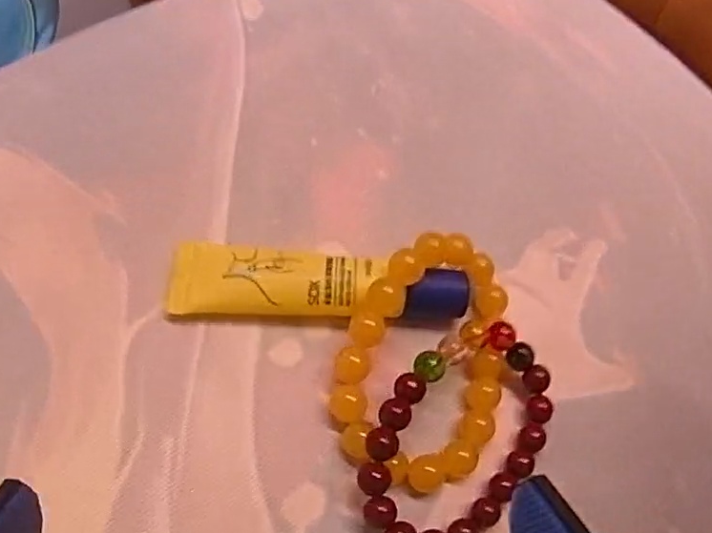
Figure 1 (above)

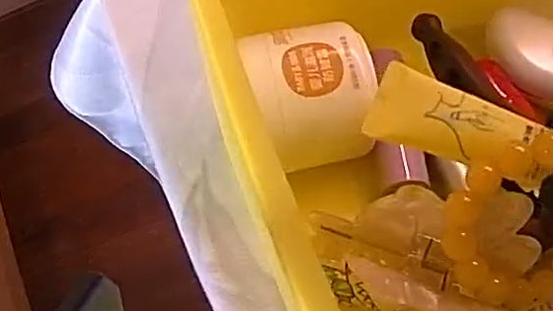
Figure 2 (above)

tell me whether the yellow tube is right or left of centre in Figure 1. left
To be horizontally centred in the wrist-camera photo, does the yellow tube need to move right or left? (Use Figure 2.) left
